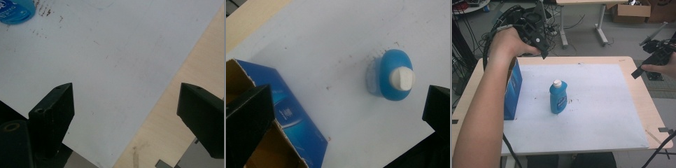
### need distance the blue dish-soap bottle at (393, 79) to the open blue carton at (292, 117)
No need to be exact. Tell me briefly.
21 cm or so.

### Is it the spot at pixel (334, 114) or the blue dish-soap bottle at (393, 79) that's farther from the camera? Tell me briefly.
The spot at pixel (334, 114) is deeper.

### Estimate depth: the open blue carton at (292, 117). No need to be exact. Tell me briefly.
The depth is 31 cm.

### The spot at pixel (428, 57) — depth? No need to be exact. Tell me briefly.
Depth: 39 cm.

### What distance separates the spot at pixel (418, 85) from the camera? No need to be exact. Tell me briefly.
I'd estimate 40 cm.

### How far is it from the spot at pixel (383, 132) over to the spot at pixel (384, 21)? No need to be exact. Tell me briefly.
29 cm or so.

